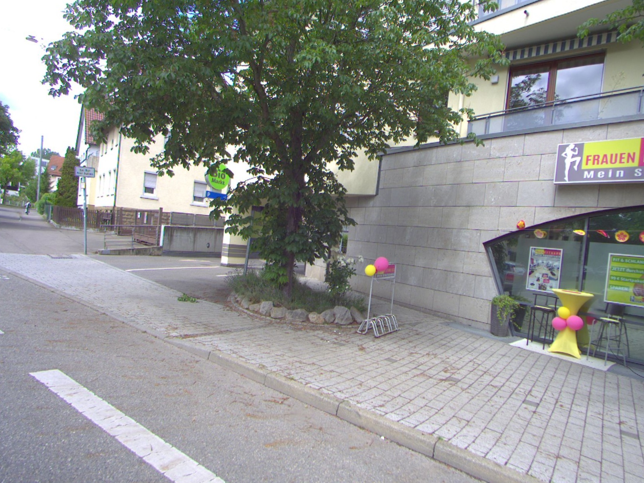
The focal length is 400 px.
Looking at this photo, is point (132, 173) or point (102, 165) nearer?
point (132, 173)

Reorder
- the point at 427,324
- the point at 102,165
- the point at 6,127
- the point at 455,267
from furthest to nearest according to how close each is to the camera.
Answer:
the point at 102,165
the point at 6,127
the point at 455,267
the point at 427,324

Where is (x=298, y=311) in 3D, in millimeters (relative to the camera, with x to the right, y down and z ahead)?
(-439, 1295, 7568)

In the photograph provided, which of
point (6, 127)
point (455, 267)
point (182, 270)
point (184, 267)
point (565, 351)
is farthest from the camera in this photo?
point (6, 127)

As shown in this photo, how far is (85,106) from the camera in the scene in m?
6.01

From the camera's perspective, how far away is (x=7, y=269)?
31.4ft

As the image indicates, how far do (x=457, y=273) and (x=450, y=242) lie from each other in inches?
30.1

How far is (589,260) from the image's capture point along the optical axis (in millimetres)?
7416

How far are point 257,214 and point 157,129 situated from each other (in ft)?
9.37

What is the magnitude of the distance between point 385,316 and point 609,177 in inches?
186

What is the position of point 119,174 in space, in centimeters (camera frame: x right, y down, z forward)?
(-1282, -411, 2570)

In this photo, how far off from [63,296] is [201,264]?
8649 mm

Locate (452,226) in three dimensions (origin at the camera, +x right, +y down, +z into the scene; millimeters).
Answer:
(3171, -348, 9598)

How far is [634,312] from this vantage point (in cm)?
690

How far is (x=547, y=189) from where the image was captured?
7959 millimetres

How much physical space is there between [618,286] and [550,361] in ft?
6.54

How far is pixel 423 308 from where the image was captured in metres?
10.1

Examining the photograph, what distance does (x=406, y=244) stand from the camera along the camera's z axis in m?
10.8

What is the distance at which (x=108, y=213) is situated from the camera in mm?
25462

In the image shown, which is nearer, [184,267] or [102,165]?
[184,267]

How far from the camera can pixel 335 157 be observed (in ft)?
22.4

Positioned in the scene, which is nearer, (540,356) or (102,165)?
(540,356)

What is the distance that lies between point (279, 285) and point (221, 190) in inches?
339
